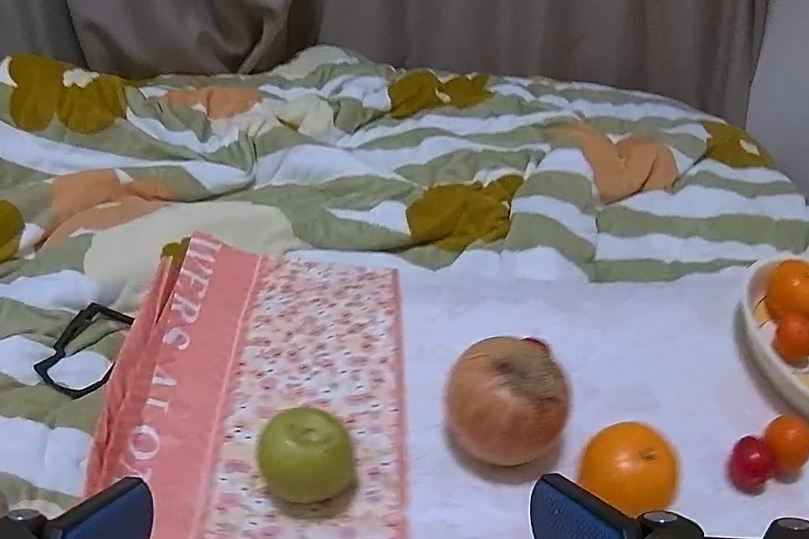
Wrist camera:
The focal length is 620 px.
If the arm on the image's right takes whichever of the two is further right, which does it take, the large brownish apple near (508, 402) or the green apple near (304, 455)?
the large brownish apple
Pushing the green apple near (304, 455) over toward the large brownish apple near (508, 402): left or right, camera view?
right
